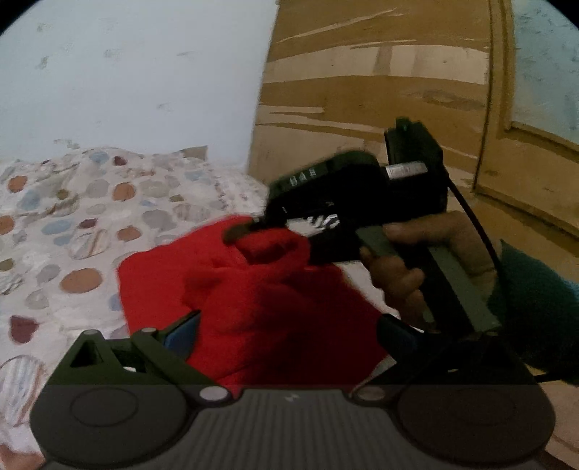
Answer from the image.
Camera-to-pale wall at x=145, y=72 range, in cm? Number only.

106.0

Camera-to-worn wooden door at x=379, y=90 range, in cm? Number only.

85.8

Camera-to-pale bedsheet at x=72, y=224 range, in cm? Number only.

37.8

